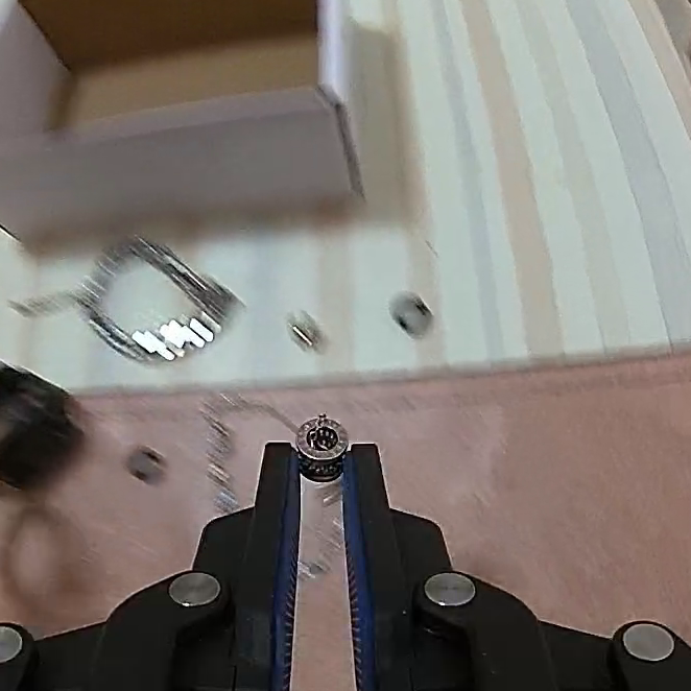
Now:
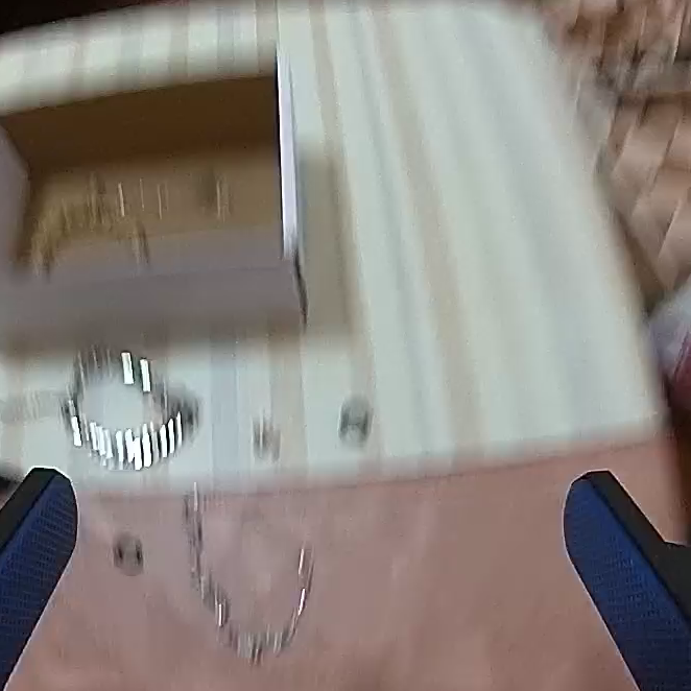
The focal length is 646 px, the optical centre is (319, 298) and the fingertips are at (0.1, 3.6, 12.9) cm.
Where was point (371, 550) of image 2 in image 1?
[427, 463]
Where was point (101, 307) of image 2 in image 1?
[125, 184]
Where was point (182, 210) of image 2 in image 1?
[220, 82]
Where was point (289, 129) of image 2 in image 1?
out of view
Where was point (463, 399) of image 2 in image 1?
[539, 295]
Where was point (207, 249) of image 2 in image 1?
[240, 102]
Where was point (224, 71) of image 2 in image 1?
out of view
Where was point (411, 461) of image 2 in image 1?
[478, 363]
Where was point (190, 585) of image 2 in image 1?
[216, 499]
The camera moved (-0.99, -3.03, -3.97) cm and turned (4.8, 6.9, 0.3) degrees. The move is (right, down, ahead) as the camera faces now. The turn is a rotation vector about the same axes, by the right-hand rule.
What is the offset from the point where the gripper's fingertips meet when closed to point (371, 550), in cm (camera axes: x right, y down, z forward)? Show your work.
In image 1: (427, 463)
Lens distortion: too large to triangulate
Depth by eye ~ 26.8 cm
Right of the camera ~ 2.3 cm
Down from the camera ~ 11.1 cm
Offset = (right, down, depth) - fingertips = (2.3, 11.1, 26.8) - (0.1, 3.6, 12.9) = (2.2, 7.5, 13.9) cm
Is that point where the fingertips would close? no
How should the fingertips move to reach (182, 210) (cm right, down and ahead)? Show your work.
In image 1: (220, 82)
Lens distortion: too large to triangulate
Depth by eye ~ 36.0 cm
Right of the camera ~ -7.8 cm
Down from the camera ~ -5.0 cm
Offset = (right, down, depth) - fingertips = (-7.8, -5.0, 36.0) - (0.1, 3.6, 12.9) = (-7.9, -8.6, 23.1) cm
Is that point where the fingertips would close? no
